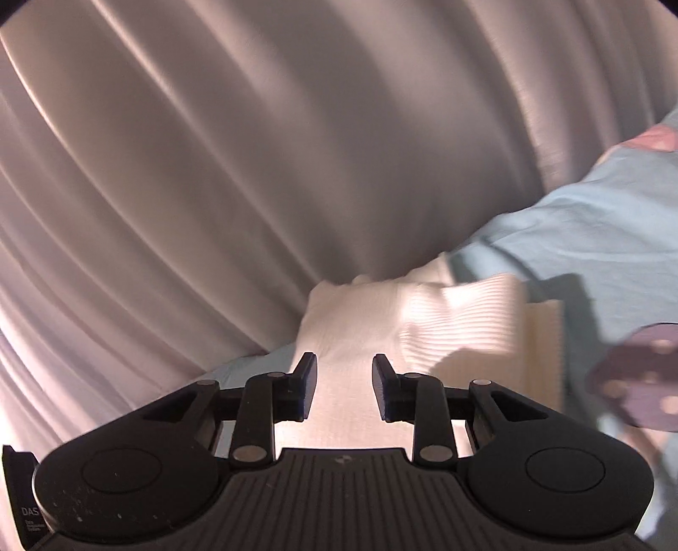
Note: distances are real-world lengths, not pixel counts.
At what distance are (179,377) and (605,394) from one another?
0.71 metres

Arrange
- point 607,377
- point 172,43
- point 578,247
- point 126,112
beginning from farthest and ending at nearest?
point 126,112 → point 172,43 → point 578,247 → point 607,377

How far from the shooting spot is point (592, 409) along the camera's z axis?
0.13m

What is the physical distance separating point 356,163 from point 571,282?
0.26 m

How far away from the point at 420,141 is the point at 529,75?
0.517 ft

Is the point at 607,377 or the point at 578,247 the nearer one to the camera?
the point at 607,377

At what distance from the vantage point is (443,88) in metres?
0.28

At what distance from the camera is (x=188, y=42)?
244 millimetres

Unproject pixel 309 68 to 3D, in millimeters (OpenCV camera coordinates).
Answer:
(-31, -231, 277)

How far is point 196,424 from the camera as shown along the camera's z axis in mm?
64

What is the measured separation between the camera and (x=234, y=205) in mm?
390

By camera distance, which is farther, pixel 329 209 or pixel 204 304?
pixel 204 304

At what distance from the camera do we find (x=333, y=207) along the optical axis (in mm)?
388

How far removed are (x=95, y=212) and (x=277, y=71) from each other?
347 millimetres

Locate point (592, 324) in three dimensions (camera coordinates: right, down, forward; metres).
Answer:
(0.167, 0.022, 0.163)

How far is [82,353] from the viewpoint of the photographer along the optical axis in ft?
1.93

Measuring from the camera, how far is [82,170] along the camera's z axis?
31.3cm
